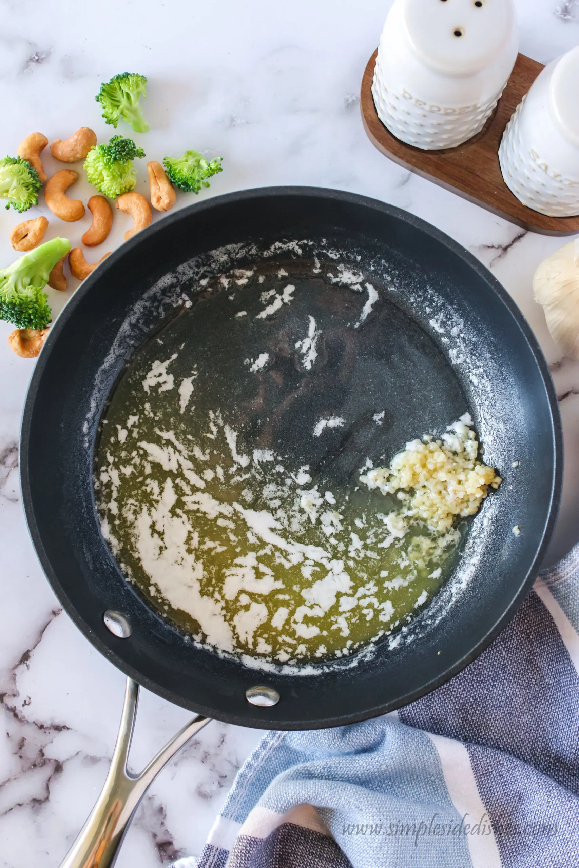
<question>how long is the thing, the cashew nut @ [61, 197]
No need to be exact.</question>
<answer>1 inch</answer>
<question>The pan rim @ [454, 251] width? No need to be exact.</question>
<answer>11 inches</answer>
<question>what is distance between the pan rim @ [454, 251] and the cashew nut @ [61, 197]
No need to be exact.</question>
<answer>8 inches</answer>
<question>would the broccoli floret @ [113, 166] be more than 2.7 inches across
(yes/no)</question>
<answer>No</answer>
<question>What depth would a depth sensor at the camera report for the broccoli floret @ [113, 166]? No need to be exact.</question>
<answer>17 inches</answer>
